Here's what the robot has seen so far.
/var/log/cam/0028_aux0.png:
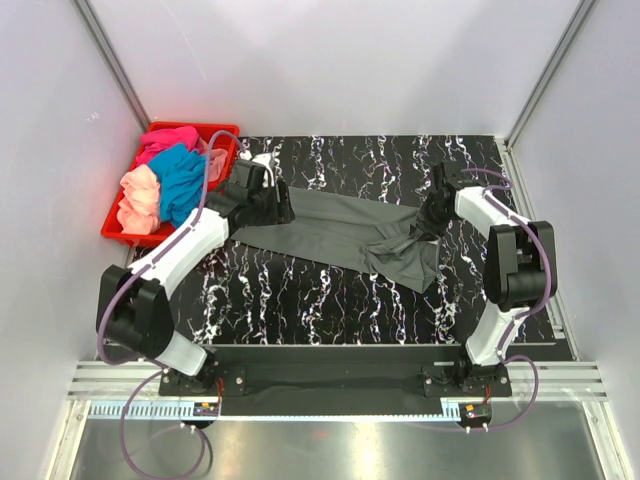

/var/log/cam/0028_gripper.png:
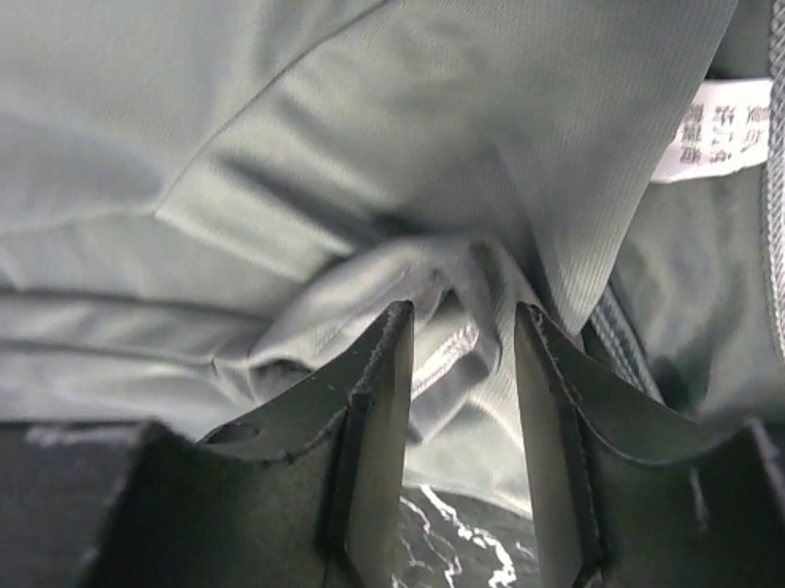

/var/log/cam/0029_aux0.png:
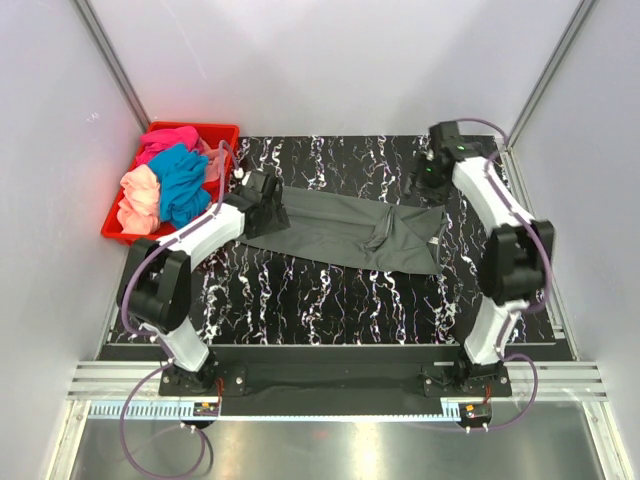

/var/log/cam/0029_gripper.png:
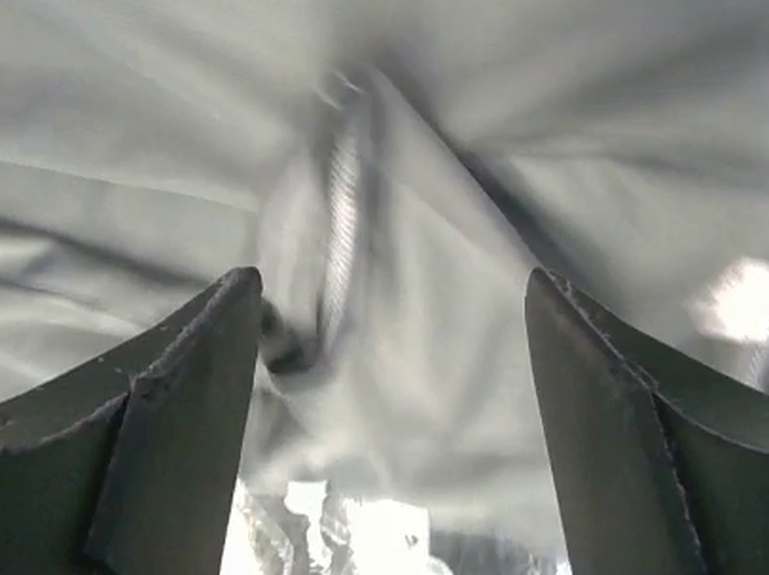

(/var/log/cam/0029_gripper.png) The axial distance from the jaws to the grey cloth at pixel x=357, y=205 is 7.6 centimeters.
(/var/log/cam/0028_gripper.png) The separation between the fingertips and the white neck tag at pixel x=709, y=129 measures 7.3 centimeters.
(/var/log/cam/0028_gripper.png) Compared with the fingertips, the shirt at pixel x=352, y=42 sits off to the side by 2.6 centimeters left.
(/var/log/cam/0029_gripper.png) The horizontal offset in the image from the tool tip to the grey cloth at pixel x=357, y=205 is 1.2 centimeters left.
